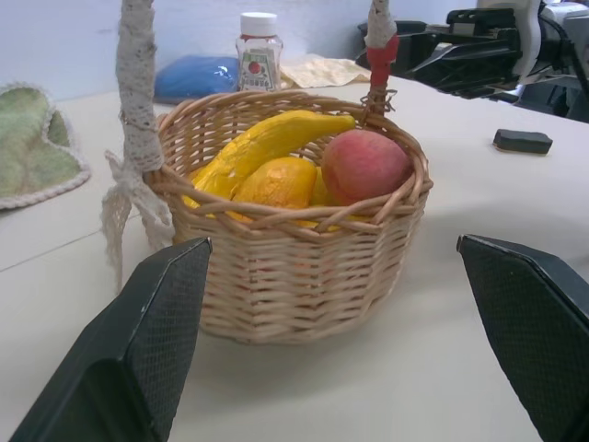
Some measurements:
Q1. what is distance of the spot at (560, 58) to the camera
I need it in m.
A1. Around 0.262 m

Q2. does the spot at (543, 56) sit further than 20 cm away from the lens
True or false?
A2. True

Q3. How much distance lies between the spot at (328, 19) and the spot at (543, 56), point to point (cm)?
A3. Around 74.8 cm

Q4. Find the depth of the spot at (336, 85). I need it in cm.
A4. Around 74.0 cm

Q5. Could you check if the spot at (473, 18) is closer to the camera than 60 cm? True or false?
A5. True

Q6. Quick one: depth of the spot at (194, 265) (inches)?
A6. Around 3.5 in

